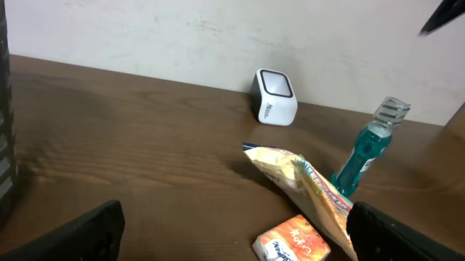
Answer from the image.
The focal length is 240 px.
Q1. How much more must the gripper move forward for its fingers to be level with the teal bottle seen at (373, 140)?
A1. The teal bottle seen at (373, 140): 8.3 inches.

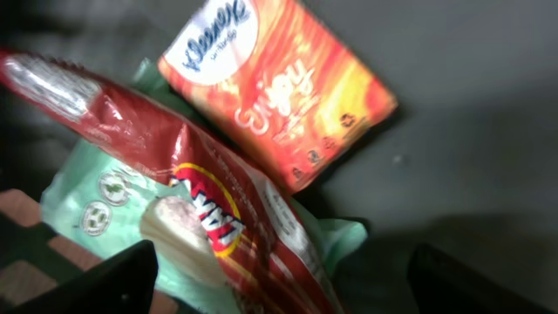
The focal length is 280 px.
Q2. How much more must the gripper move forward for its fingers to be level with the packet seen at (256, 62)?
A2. The packet seen at (256, 62): 1.3 inches.

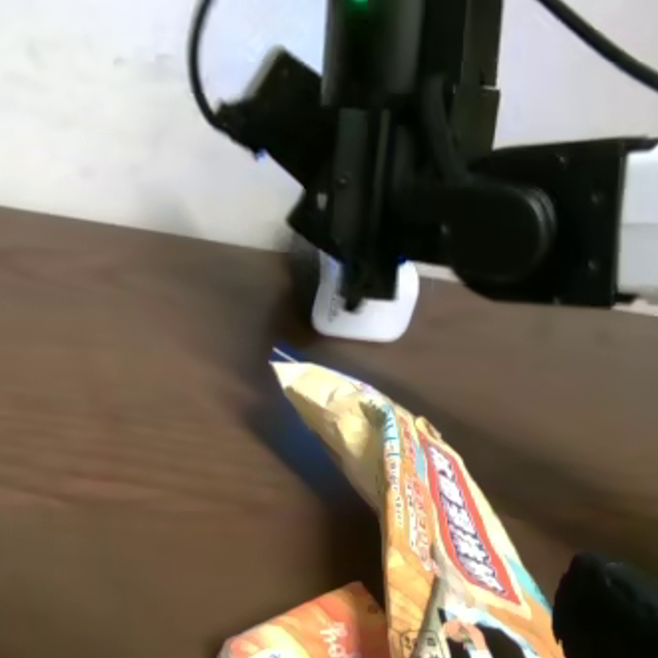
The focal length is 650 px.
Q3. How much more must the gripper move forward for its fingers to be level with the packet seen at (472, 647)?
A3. The packet seen at (472, 647): 3.5 inches.

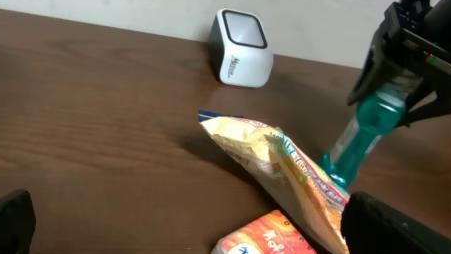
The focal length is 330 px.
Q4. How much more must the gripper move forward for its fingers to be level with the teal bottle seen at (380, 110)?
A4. The teal bottle seen at (380, 110): 7.6 inches.

